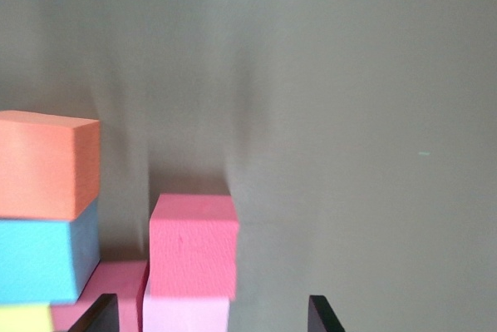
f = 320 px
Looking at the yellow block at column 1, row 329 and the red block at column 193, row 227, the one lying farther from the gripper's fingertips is the yellow block.
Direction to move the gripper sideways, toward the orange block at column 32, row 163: left.
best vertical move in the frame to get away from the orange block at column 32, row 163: down
